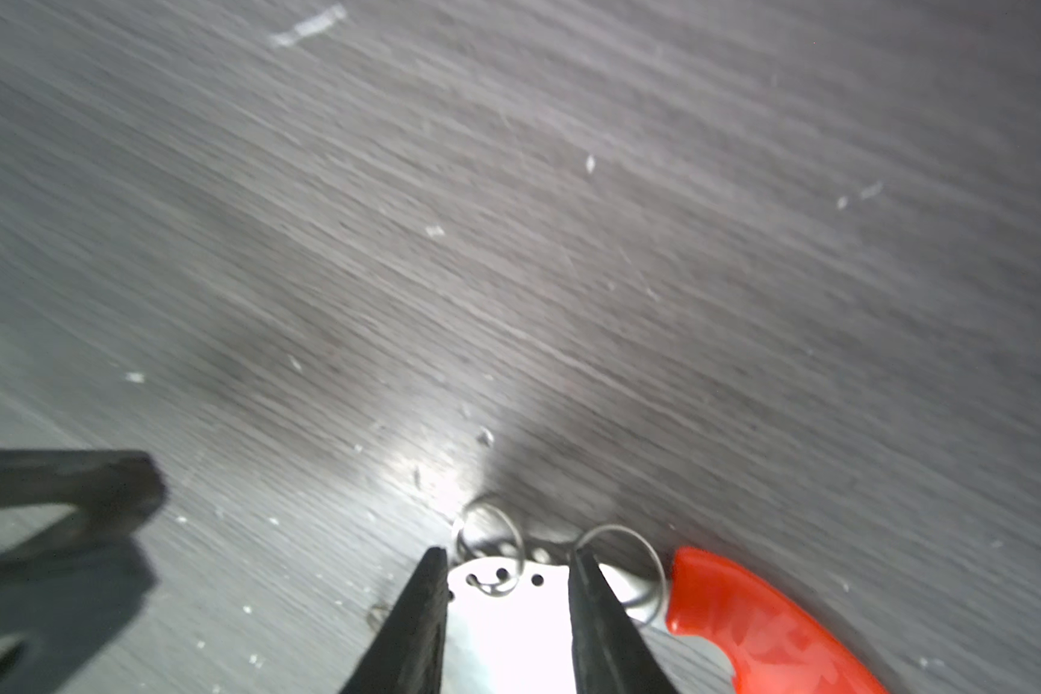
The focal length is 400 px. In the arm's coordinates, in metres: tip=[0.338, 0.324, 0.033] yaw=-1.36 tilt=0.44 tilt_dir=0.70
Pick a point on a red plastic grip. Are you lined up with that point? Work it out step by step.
Red plastic grip: pixel (789, 657)
Where the gripper would land: (527, 532)
Gap right in the image ≈ 0.066 m
Gap up in the image ≈ -0.022 m
Image right, in the arm's axes = (cos(yaw), sin(yaw)) = (cos(-1.36), sin(-1.36)) = (0.209, -0.978)
Image up, in the arm's axes = (-sin(yaw), cos(yaw)) = (0.978, 0.209)
Move = gap right × image right + gap up × image up = 0.066 × (0.209, -0.978) + (-0.022) × (0.978, 0.209) = (-0.008, -0.069) m
New position = tip + move = (0.338, 0.324) + (-0.008, -0.069) = (0.330, 0.255) m
Length of the move = √((-0.008)² + (-0.069)²) = 0.069 m
Lined up (within 0.02 m)? 0.069 ≥ 0.02, so no
